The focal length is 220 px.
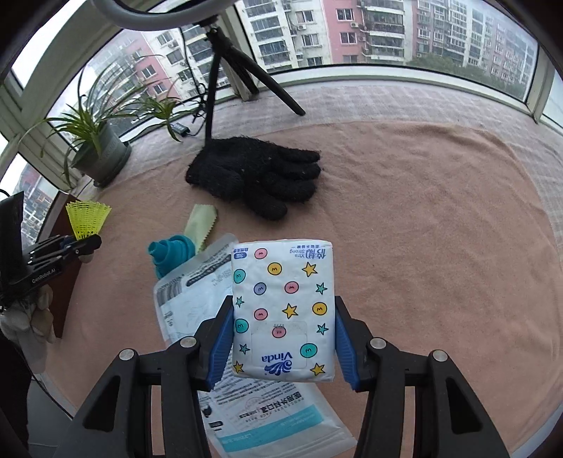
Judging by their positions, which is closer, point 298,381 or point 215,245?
point 298,381

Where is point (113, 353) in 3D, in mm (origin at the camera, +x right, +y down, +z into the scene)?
(-247, 158, 214)

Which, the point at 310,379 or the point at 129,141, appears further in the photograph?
the point at 129,141

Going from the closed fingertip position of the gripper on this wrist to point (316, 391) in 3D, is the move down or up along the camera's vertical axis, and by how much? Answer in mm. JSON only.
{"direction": "down", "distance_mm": 84}

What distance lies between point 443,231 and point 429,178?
7.2cm

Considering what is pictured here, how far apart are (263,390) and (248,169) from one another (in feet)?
0.735

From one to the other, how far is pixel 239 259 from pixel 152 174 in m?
0.351

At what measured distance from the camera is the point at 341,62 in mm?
333

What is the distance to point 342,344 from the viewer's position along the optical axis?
87mm

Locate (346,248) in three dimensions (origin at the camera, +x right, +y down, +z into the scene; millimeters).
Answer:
(62, 4, 205)

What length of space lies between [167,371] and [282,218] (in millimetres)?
195

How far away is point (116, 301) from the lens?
248 mm

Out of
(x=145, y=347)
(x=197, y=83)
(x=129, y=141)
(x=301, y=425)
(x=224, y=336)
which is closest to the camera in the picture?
(x=224, y=336)

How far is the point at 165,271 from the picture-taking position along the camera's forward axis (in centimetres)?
22.2

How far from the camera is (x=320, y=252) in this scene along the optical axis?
10.8 cm

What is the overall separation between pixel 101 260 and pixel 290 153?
1.210 feet

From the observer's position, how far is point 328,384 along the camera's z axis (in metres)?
0.157

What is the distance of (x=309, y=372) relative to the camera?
9.1cm

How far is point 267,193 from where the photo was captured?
23.9 cm

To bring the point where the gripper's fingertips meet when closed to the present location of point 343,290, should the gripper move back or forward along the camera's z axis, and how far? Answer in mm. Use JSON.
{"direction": "forward", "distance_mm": 60}

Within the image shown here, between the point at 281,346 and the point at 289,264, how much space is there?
0.134ft

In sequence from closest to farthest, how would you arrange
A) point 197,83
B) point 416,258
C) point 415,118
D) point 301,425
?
1. point 301,425
2. point 416,258
3. point 415,118
4. point 197,83

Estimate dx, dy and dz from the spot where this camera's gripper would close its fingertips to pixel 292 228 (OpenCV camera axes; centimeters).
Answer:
(0.9, -5.3, 9.8)

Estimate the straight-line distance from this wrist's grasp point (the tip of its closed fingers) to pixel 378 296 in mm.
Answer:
99

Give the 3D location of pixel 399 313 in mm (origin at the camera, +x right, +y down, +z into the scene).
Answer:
(104, 61, 167)

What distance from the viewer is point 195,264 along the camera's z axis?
221 mm
